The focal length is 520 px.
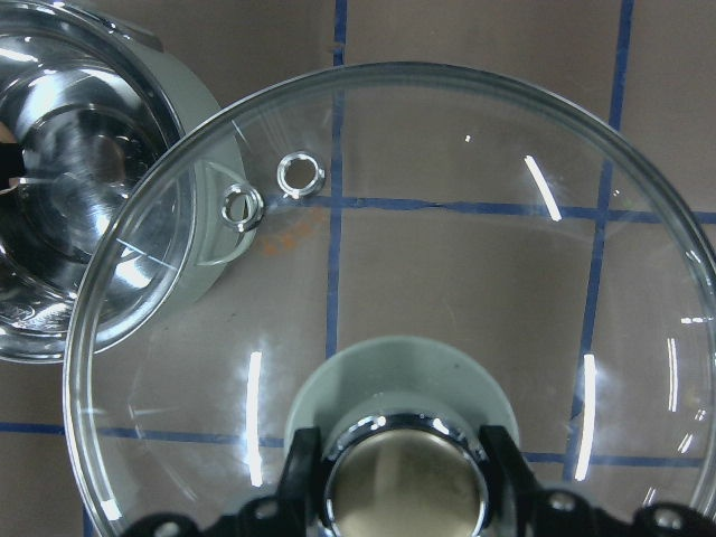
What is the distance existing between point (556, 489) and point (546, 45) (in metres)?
0.41

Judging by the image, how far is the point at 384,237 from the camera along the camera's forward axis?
469 mm

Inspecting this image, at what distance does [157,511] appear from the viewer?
0.40 meters

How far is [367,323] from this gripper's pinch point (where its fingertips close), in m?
0.32

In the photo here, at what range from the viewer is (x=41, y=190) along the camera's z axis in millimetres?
433

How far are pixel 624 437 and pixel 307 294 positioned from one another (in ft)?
1.01

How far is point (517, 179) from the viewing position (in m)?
0.44

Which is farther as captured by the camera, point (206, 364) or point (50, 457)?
point (50, 457)

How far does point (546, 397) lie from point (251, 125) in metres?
0.40

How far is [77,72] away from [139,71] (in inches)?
4.21

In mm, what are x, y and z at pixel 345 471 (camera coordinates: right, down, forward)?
(-4, 50, 127)

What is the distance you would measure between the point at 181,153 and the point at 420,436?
0.439ft

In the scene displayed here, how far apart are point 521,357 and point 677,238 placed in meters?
0.31

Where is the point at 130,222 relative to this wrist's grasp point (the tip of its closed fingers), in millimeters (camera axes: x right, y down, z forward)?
(-96, -75, 31)

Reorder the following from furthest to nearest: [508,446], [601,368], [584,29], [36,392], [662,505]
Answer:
1. [36,392]
2. [601,368]
3. [584,29]
4. [508,446]
5. [662,505]

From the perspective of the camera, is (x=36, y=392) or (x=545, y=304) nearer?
(x=545, y=304)

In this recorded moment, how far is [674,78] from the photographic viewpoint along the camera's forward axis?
1.427 ft

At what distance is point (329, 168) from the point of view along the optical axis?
42.6 centimetres

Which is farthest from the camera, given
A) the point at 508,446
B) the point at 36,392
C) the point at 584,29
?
the point at 36,392

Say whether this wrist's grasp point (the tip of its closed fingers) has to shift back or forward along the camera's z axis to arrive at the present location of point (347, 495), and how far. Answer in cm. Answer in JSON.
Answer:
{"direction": "back", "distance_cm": 3.3}

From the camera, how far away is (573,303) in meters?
0.47

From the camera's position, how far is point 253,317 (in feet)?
1.58

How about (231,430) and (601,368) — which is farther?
(601,368)

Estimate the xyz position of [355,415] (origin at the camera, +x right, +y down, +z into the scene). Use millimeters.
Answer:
(-1, 39, 139)

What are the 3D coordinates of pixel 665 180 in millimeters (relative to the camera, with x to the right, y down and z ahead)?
(107, -31, 182)

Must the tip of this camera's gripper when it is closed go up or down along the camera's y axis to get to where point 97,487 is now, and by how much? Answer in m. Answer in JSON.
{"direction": "down", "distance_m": 0.025}

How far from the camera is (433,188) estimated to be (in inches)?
17.84
